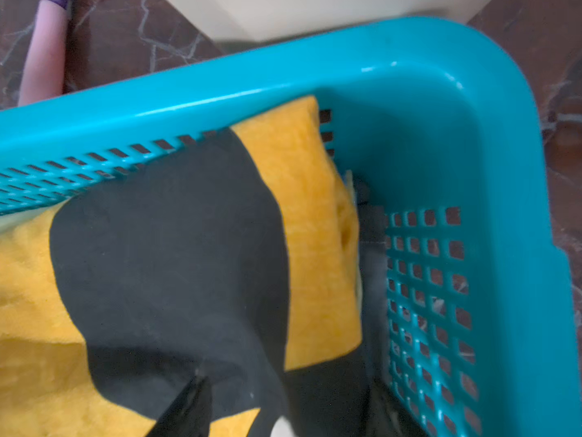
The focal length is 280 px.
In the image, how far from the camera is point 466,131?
0.087 meters

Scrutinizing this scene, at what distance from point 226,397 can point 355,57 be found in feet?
0.511

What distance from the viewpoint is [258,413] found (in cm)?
14.1

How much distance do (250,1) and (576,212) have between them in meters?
0.197

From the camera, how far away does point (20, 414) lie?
154mm

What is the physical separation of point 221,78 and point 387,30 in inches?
2.12

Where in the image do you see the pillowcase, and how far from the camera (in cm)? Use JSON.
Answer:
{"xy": [177, 237], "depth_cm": 11.6}

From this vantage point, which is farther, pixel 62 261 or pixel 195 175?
pixel 62 261

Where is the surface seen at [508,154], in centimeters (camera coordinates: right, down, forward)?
(6.3, -1.7, 8.1)

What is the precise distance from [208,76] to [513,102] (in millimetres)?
95

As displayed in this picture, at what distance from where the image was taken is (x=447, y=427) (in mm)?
114

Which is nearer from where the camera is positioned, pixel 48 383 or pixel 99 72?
pixel 48 383

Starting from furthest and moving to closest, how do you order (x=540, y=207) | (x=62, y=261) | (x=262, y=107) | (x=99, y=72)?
(x=99, y=72) > (x=62, y=261) > (x=262, y=107) > (x=540, y=207)

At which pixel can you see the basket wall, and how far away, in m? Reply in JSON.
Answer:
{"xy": [453, 89], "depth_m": 0.086}

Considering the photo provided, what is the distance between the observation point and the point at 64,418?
15.6cm

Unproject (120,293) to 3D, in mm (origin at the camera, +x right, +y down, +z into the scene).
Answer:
(-89, 37, 140)

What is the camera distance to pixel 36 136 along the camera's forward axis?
10.4 cm

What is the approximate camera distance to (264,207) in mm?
99

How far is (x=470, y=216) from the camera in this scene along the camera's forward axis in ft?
0.292
